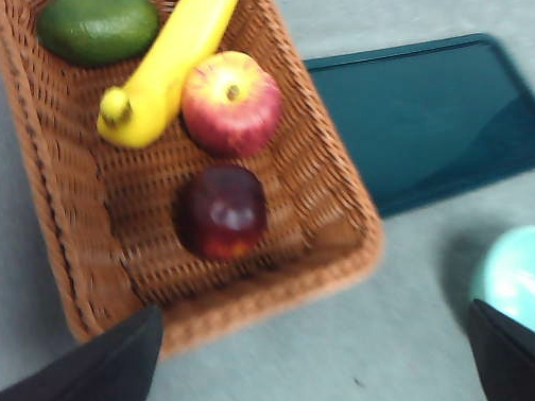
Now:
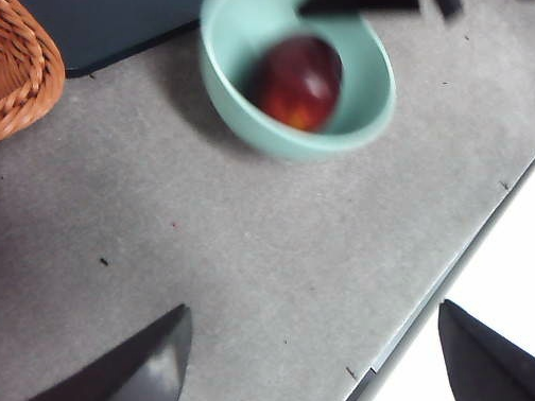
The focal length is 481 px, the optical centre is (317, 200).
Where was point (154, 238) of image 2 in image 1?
[392, 370]
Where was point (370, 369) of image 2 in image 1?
out of view
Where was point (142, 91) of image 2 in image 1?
[405, 245]
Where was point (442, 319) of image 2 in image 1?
on the gripper
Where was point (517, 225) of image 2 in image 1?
out of view
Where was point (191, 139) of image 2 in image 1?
[432, 293]
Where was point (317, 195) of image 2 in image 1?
hidden
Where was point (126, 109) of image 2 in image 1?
[391, 257]
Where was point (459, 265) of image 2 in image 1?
out of view
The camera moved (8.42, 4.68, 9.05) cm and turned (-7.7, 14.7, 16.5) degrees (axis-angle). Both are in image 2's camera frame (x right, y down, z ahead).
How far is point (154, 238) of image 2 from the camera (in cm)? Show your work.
In image 1: (392, 370)
Lens distortion: small
With the camera's turn undone = (392, 370) rotated by (7.7, -14.7, -16.5) degrees = (303, 289)
Disparity in x = 303 - 154 = 149 px
Pixels from centre = 303 - 317 = -14 px
Depth = (focal length * move right - pixels from centre * move ahead) / disparity = (481 * 8.42 - (-14) * 9.05) / 149 = (4050.02 - (-126.7)) / 149 = 4176.72 / 149 = 28.0 cm
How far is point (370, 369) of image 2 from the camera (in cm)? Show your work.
In image 1: out of view, so can't triangulate
Estimated depth ~ 30.6 cm
